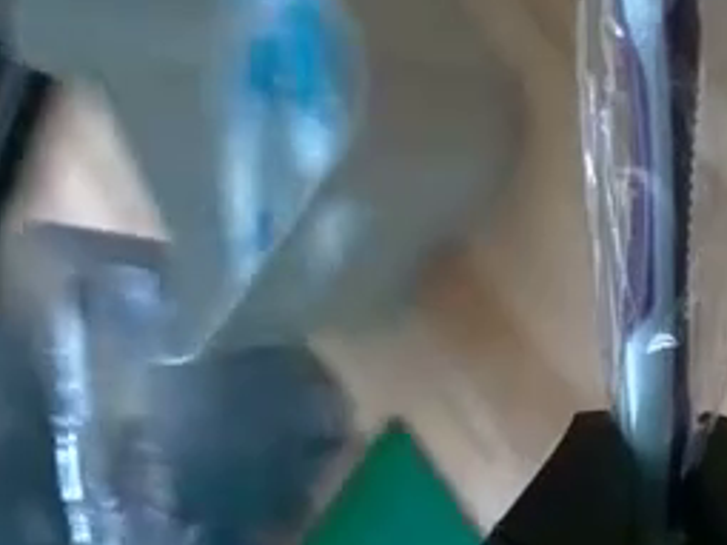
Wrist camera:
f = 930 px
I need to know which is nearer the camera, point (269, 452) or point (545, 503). point (545, 503)
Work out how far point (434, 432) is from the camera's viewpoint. 34.8 cm
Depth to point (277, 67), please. 36.9 cm
